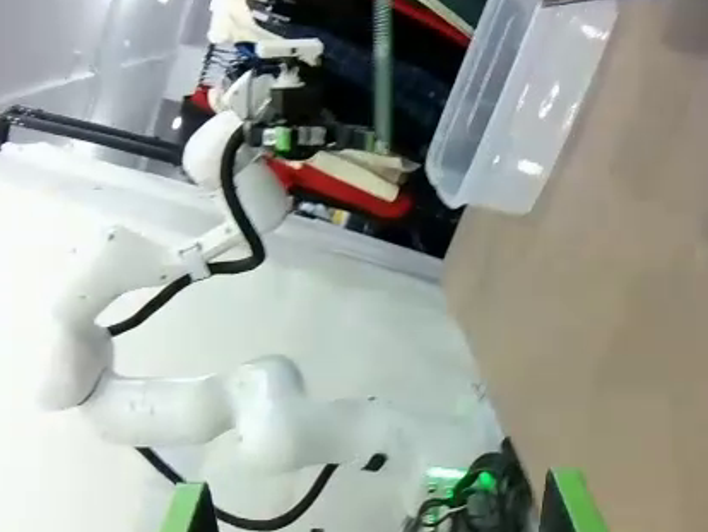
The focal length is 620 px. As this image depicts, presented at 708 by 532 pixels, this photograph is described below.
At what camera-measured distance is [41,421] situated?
2.056m

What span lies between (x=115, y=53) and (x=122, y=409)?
3793mm

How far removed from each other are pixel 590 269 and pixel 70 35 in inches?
133.67

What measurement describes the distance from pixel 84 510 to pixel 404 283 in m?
1.596

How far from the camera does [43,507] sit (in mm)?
2214

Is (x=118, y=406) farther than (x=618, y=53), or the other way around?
(x=118, y=406)

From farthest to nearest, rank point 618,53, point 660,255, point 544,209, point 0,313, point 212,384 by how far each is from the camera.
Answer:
point 0,313, point 212,384, point 544,209, point 618,53, point 660,255

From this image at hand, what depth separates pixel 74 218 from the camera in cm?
179.6

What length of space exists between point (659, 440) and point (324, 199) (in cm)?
181.2

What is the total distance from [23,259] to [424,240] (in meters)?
1.450

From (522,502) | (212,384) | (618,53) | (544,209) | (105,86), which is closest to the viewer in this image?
(618,53)

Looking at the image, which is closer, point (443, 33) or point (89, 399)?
point (89, 399)

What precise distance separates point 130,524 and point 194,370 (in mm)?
829

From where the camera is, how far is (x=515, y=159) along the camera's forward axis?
27.09 inches

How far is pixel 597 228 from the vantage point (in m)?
0.579

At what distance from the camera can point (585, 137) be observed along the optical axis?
2.138 feet

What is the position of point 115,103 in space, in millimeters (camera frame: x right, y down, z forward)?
(-1812, -1256, 4364)

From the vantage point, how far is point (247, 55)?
72.73 inches

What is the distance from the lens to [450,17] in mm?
1610

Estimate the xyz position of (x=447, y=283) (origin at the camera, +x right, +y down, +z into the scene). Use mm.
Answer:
(146, 26, 957)

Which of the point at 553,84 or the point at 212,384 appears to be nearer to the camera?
the point at 553,84

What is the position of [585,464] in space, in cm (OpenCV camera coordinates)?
(19.7, 16.7, 48.0)

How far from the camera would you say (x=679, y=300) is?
43.1 cm
